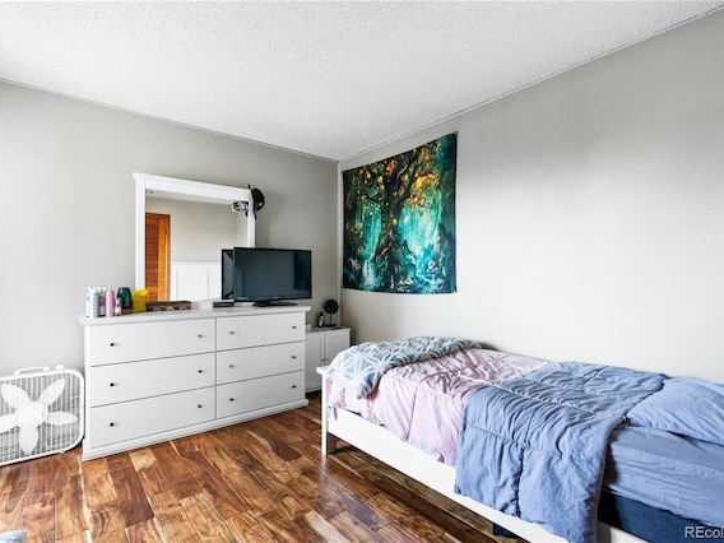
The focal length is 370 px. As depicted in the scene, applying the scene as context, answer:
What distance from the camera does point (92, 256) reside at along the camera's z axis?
2.73 meters

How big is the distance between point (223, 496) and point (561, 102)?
3.10 m

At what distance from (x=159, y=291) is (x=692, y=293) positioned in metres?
3.50

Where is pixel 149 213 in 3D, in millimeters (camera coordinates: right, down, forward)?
(-1712, -468, 2932)

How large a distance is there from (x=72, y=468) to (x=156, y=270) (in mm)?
1417

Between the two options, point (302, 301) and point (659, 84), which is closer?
point (659, 84)

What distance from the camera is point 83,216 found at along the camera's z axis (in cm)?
269

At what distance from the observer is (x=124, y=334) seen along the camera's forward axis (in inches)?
96.4

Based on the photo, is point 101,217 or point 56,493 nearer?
point 56,493

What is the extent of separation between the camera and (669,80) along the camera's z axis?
1961mm

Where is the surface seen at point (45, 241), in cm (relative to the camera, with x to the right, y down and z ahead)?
(-223, -21, 255)

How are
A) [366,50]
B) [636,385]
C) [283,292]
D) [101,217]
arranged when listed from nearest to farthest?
1. [636,385]
2. [366,50]
3. [101,217]
4. [283,292]

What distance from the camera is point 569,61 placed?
7.42 feet

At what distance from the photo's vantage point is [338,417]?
234cm

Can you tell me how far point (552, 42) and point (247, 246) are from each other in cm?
275

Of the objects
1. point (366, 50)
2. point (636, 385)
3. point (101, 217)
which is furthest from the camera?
point (101, 217)

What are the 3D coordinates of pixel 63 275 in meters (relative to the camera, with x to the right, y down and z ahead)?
(-2.16, 0.03, 2.62)

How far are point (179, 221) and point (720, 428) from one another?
344 centimetres

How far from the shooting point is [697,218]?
73.6 inches

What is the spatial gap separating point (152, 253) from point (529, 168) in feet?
9.64

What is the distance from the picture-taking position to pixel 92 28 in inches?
75.1

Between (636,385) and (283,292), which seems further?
(283,292)

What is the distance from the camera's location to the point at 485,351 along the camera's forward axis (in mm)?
2603
